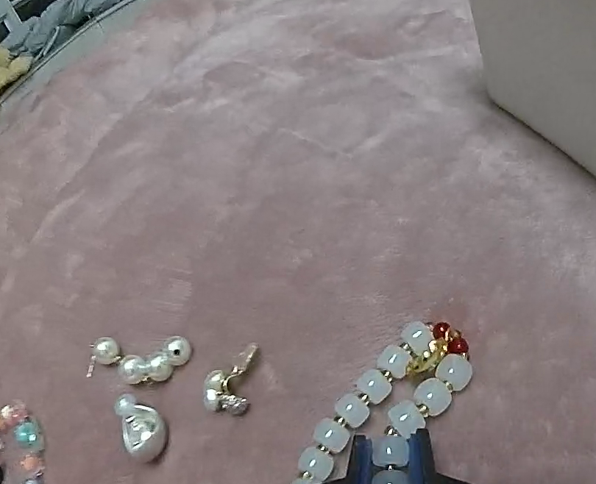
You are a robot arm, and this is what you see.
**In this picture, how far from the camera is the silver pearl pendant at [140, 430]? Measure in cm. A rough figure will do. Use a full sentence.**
Relative to the camera, the silver pearl pendant at [140, 430] sits at a depth of 15 centimetres.

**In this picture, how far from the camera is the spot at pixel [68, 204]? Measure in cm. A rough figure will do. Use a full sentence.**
Relative to the camera, the spot at pixel [68, 204] sits at a depth of 28 centimetres.

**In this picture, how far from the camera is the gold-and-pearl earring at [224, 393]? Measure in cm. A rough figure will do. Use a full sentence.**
Relative to the camera, the gold-and-pearl earring at [224, 393] sits at a depth of 15 centimetres.

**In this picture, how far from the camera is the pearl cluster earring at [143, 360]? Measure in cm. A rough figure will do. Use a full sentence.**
Relative to the camera, the pearl cluster earring at [143, 360] sits at a depth of 17 centimetres.

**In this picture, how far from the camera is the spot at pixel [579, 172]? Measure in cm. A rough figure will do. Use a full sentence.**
Relative to the camera, the spot at pixel [579, 172] sits at a depth of 16 centimetres.

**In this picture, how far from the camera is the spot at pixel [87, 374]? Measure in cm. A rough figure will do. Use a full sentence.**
Relative to the camera, the spot at pixel [87, 374] sits at a depth of 18 centimetres.

